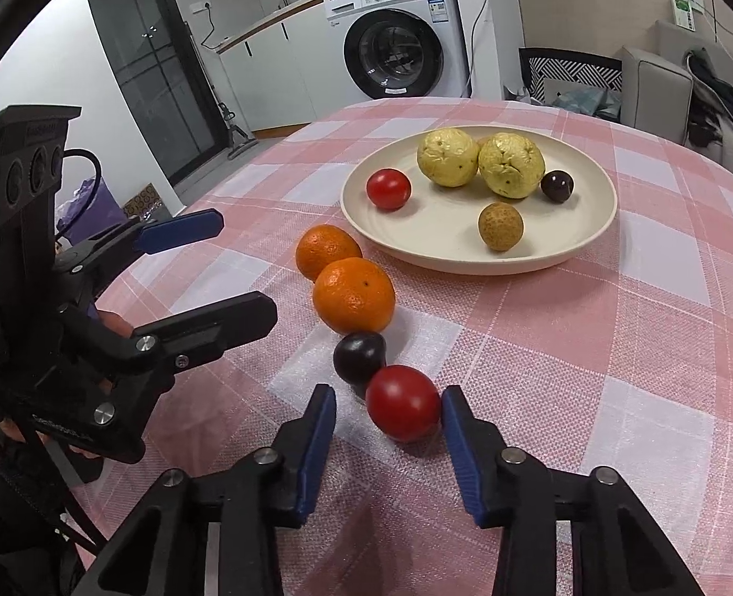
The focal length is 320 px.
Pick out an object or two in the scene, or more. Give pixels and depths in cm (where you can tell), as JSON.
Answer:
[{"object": "cloth", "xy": [607, 348], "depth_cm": 12.2}, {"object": "plate", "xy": [589, 232]}]

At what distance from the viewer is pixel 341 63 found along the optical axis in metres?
1.301

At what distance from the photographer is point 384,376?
0.387 ft

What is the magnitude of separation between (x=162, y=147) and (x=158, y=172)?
2.561ft

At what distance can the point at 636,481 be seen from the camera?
0.257 feet

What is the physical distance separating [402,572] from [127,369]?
120 millimetres

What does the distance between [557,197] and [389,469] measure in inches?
7.93

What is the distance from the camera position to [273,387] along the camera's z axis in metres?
0.160

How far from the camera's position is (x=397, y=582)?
84mm

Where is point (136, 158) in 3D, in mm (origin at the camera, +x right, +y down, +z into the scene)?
(-1101, -677, 1126)

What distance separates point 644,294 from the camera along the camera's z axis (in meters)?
0.133

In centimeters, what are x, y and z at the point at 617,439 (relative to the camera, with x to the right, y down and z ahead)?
(10.4, 5.8, 9.4)

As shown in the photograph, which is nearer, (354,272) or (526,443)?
(526,443)

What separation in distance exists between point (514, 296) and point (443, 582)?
5.53 inches

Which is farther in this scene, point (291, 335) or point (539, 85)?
point (539, 85)

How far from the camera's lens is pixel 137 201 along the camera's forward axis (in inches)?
46.00

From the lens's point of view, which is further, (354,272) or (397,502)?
(354,272)

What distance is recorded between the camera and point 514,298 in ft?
0.514
